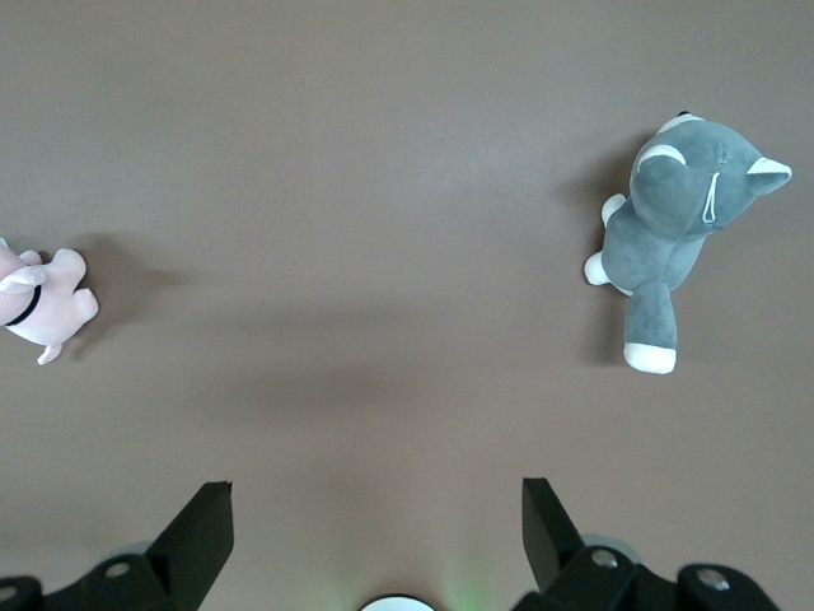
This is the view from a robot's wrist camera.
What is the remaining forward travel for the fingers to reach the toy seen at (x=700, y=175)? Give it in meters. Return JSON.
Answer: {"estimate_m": 0.305}
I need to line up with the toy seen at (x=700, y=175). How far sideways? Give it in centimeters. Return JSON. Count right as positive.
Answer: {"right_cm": 28.3}
